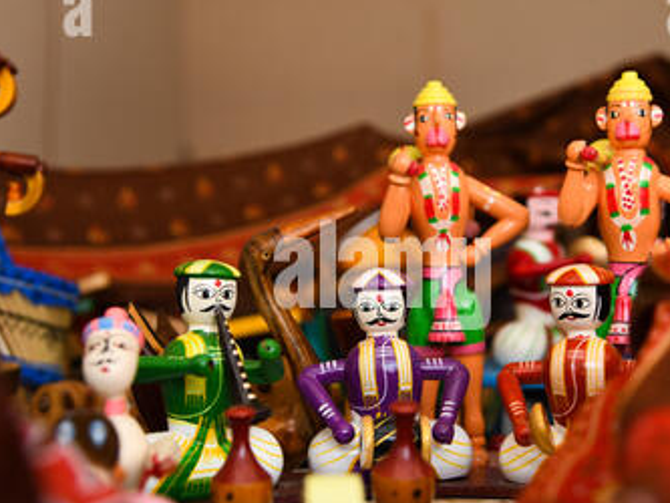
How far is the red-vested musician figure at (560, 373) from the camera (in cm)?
63.1
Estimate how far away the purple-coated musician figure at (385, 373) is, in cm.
63.9
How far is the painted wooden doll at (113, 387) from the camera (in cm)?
55.1
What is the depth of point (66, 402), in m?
0.559
